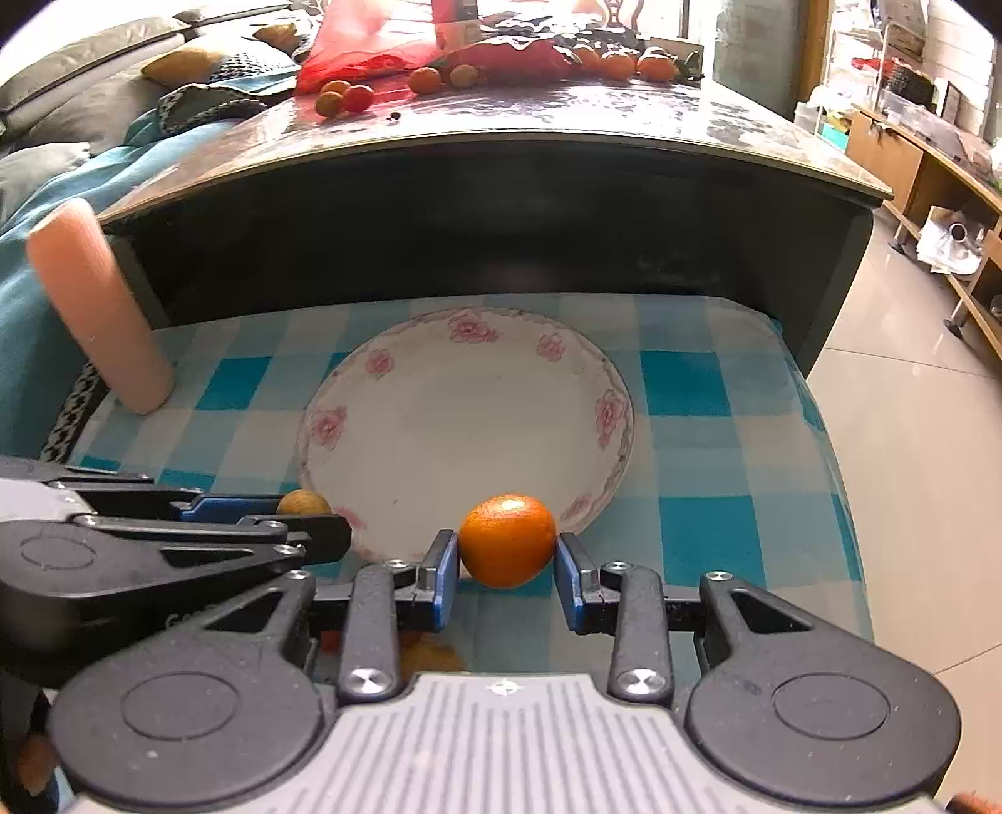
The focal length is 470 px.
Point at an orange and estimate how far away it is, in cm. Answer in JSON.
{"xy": [509, 535], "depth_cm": 13.2}
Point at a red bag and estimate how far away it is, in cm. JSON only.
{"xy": [352, 55], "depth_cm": 50.2}
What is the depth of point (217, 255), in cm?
31.7
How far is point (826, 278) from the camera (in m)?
0.29
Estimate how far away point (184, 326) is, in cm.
38.1
